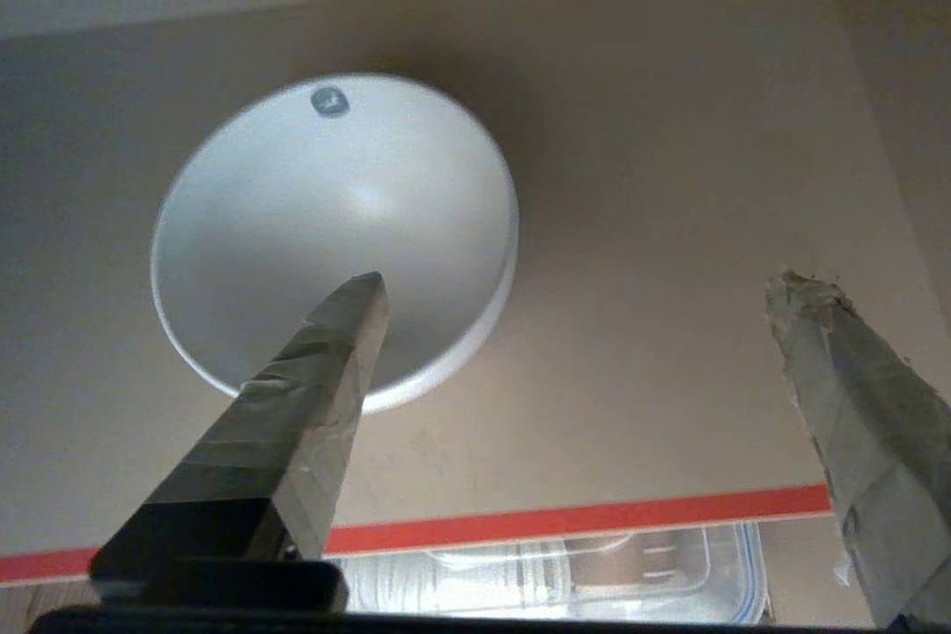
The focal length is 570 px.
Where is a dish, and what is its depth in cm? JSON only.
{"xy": [322, 202], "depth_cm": 21.7}
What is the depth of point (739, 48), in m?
0.260
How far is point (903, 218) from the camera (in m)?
0.226
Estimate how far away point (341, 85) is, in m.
0.196
